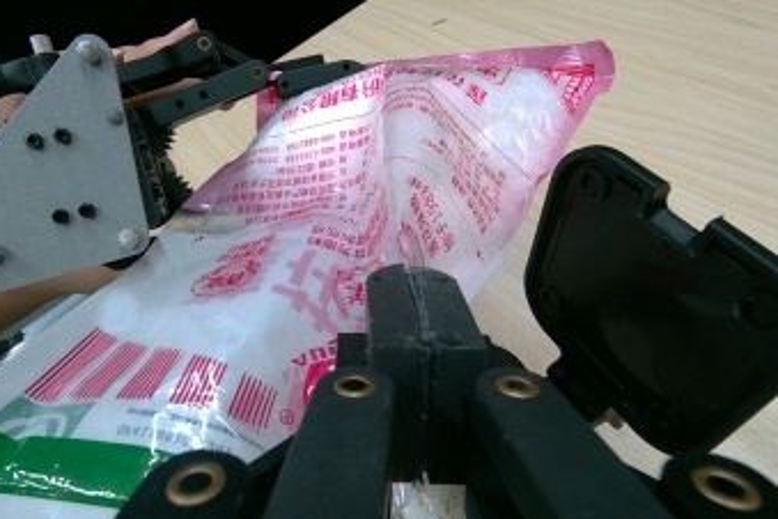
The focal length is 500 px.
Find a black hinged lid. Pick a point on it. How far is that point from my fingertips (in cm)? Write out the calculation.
Where the fingertips would meet: at (403, 313), depth ≈ 11.2 cm
Black hinged lid: at (671, 334), depth ≈ 12.6 cm
Forward = object depth − fingertip depth = 12.6 − 11.2 = 1.4 cm
Right of the fingertips ≈ 6.9 cm
Down from the fingertips ≈ 0.6 cm
Distance = √(forward² + right² + down²) = √(1.4² + 6.9² + 0.6²) = 7.1 cm
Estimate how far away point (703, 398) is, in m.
0.124
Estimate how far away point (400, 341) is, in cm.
8.3
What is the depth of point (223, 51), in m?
0.199
